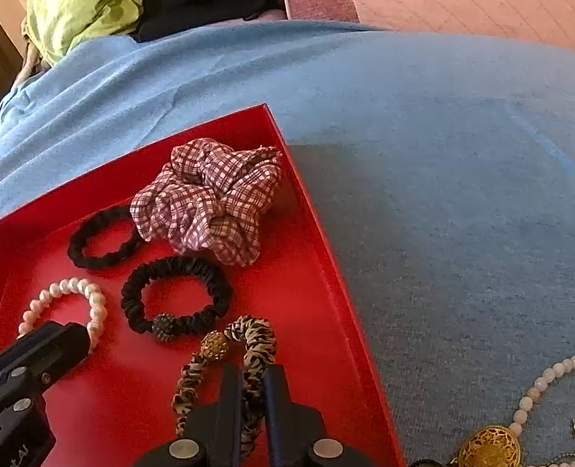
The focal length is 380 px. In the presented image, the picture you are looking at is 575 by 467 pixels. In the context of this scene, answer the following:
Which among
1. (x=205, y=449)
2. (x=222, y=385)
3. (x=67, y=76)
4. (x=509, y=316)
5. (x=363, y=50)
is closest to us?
(x=205, y=449)

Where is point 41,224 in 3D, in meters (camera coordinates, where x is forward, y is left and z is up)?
(0.250, 0.193, 0.012)

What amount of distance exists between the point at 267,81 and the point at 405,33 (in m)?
0.18

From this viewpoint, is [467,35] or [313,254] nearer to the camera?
[313,254]

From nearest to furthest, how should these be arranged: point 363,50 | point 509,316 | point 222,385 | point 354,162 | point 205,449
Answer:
point 205,449 < point 222,385 < point 509,316 < point 354,162 < point 363,50

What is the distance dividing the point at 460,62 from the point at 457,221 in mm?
209

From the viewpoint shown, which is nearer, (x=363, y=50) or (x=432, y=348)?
(x=432, y=348)

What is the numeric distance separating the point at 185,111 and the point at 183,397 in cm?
27.3

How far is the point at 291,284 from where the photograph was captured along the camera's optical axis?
178 millimetres

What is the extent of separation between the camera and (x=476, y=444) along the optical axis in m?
0.11

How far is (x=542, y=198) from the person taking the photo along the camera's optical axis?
17.9cm

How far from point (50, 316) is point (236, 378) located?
0.537 feet

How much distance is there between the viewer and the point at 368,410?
0.13m

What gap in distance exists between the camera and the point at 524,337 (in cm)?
13.5

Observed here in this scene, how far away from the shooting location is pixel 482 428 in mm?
114

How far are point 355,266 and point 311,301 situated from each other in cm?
2.9

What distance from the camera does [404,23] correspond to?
15.63 inches

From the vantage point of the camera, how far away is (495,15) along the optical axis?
343 millimetres

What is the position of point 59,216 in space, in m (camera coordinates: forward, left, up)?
(0.250, 0.174, 0.017)

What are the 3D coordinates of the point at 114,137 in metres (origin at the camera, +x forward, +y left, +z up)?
(0.335, 0.168, 0.100)

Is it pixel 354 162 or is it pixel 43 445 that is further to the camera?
pixel 354 162

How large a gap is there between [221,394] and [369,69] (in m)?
0.31

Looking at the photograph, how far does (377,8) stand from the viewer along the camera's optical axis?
396mm
